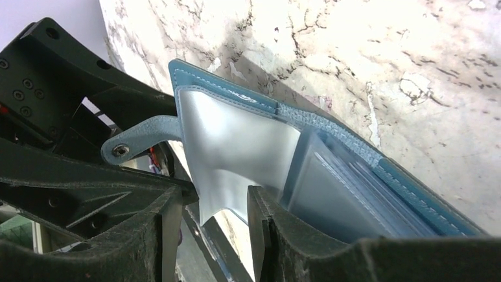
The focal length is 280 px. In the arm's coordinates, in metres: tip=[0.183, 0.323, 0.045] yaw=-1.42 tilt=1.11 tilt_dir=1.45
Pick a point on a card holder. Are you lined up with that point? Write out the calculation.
Card holder: pixel (366, 193)
Spot straight below the gripper: (227, 185)
Offset right in the picture ~ 0.064 m
Offset up in the picture ~ 0.040 m, ignoring height (the point only appears below the landing spot because of the viewpoint)
Picture right, in the arm's axes = (cos(yaw), sin(yaw)) = (cos(-1.42), sin(-1.42)) = (0.150, -0.989)
Picture up, in the arm's axes = (-sin(yaw), cos(yaw)) = (0.989, 0.150)
Move = offset right * picture right + offset up * picture up = 0.064 * (0.150, -0.989) + 0.040 * (0.989, 0.150) = (0.049, -0.057) m
Target = tip + move = (0.183, 0.323) + (0.049, -0.057) = (0.232, 0.266) m
Distance to move = sqrt(0.049**2 + (-0.057)**2) = 0.075 m
Lined up (within 0.02 m)? 0.075 >= 0.02, so no
